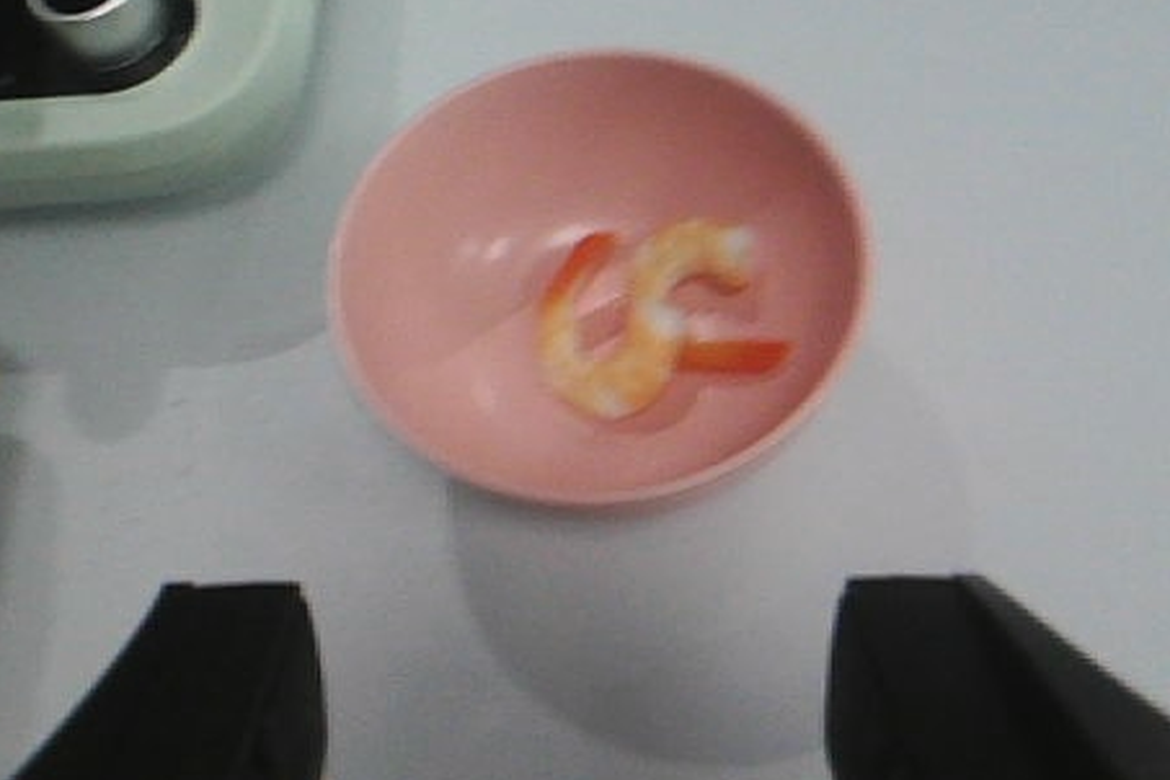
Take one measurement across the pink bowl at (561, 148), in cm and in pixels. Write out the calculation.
Real size ≈ 13.1 cm
Edge pixels: (331, 278), (866, 278)
Apparent size = 866 - 331 = 535 px
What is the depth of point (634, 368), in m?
0.342
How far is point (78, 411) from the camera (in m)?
0.384
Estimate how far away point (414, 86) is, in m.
0.428
